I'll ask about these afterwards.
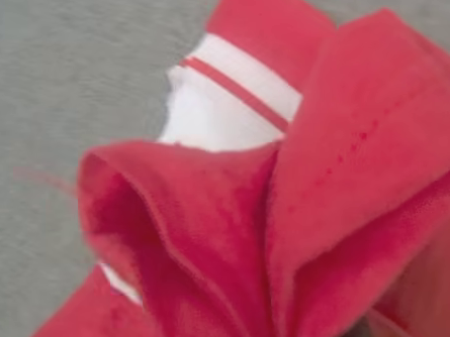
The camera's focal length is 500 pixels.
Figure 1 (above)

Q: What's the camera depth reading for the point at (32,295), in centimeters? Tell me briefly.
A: The estimated depth of the point at (32,295) from the camera is 19.6 centimetres.
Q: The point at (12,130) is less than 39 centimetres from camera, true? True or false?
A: True.
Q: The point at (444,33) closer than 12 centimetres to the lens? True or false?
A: False.
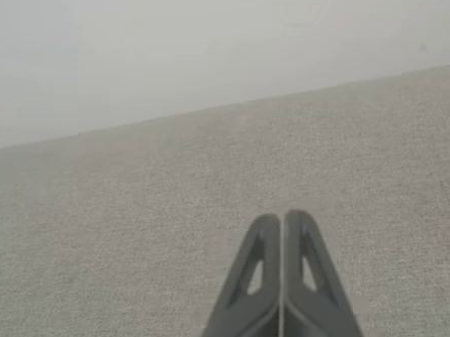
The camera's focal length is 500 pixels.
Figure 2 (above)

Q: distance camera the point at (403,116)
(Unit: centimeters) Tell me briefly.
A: Seen from the camera, the point at (403,116) lies at a depth of 37.1 centimetres.
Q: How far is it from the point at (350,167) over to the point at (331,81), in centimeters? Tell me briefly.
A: distance from the point at (350,167) to the point at (331,81) is roughly 35.5 centimetres
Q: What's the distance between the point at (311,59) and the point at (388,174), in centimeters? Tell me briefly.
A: Measured point to point, the point at (311,59) and the point at (388,174) are 36.8 centimetres apart.
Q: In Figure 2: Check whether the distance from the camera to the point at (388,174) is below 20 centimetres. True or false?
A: False.
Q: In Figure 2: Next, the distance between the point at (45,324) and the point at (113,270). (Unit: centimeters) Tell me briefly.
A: Between the point at (45,324) and the point at (113,270), the distance is 4.7 centimetres.
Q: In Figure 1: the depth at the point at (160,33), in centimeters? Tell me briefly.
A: The point at (160,33) lies at roughly 19.4 centimetres from the camera.
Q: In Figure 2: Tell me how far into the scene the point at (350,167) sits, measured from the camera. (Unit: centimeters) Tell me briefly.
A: The distance between the lens and the point at (350,167) is 33.3 centimetres.
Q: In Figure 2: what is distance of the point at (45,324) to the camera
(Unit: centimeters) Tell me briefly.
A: The point at (45,324) is at a depth of 29.8 centimetres.
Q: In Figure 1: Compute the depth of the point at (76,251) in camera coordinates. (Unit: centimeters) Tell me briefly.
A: In camera coordinates, the point at (76,251) has a depth of 19.1 centimetres.
